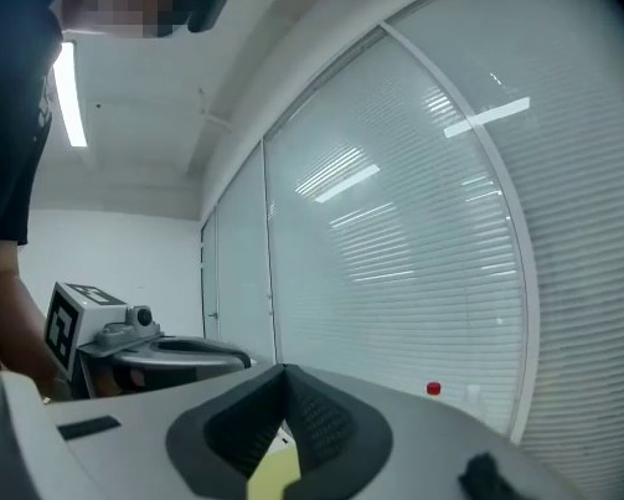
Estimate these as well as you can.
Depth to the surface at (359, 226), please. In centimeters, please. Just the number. 75.0
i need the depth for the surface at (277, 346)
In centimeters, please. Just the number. 103.2
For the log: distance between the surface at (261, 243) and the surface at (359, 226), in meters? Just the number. 0.747
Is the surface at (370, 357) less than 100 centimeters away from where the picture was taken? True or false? True.
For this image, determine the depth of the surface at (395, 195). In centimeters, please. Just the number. 65.2
